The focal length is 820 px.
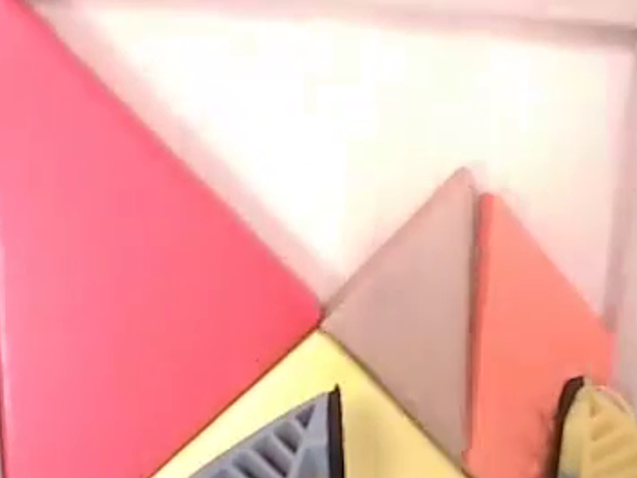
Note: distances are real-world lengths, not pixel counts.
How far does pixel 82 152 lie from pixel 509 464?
87 mm

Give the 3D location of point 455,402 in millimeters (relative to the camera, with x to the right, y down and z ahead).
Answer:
(24, 29, 141)

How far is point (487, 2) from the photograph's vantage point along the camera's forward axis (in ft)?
0.440

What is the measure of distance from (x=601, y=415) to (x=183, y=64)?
3.27 inches

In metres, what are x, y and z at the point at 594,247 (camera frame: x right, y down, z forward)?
(0.049, 0.001, 0.144)

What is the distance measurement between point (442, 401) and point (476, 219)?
3.2 centimetres

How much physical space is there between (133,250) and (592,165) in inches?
3.09

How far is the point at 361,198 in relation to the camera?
0.455ft

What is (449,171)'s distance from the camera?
0.140m

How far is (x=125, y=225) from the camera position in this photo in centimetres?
13.0

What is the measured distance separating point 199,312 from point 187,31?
44mm

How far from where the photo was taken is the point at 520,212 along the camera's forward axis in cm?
14.2

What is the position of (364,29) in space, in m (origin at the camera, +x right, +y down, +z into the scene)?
(0.008, -0.033, 0.134)

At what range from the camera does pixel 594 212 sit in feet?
0.469

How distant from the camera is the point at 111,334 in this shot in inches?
5.22

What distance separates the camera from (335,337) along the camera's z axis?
0.138 metres

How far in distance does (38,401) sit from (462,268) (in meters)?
0.072

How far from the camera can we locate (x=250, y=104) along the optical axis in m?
0.134
